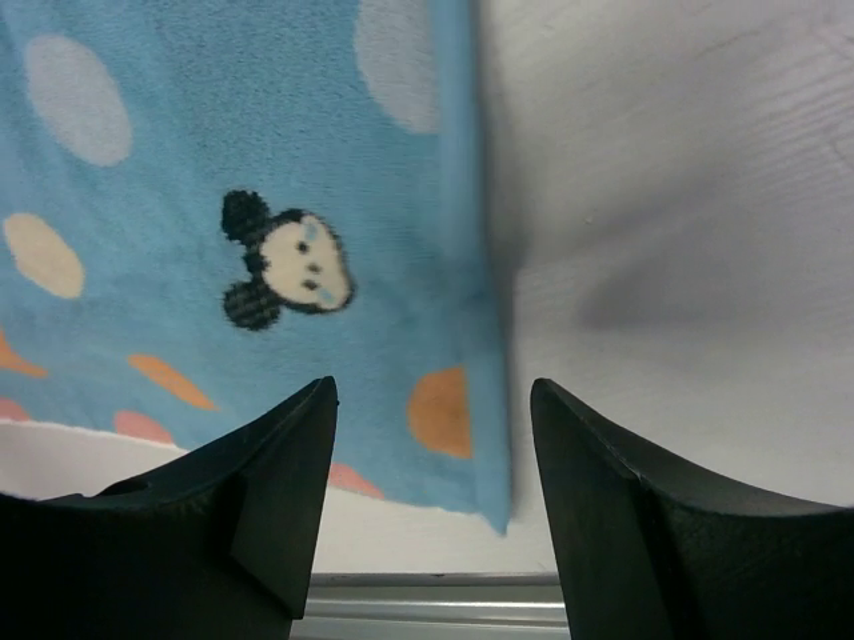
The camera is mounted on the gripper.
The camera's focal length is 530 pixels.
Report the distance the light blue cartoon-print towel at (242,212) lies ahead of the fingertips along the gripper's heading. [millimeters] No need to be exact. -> 68 millimeters.
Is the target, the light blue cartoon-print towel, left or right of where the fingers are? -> Left.
